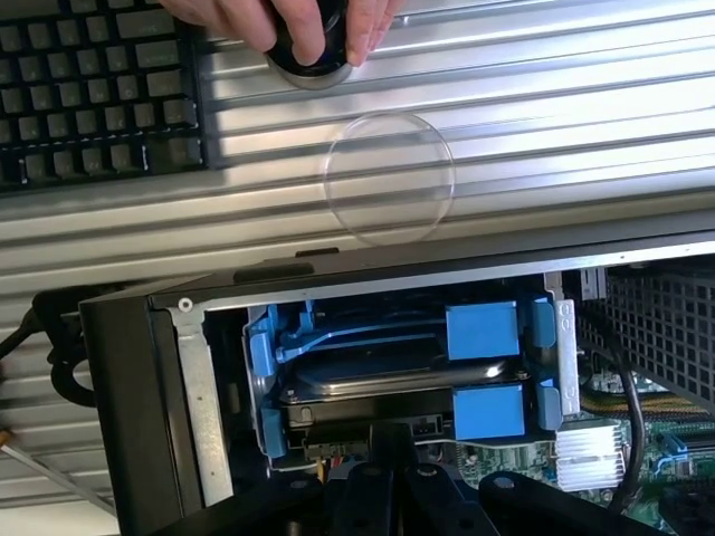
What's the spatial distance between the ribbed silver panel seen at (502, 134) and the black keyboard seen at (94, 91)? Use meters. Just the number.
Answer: 0.277
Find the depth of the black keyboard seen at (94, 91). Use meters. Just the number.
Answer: 0.283
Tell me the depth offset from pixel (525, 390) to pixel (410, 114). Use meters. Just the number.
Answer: 0.146
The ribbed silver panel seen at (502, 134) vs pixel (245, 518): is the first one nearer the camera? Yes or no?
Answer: No.
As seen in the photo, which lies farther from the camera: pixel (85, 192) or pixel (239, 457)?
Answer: pixel (85, 192)
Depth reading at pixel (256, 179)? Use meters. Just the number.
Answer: 0.321
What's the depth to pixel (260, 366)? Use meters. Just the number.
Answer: 0.162
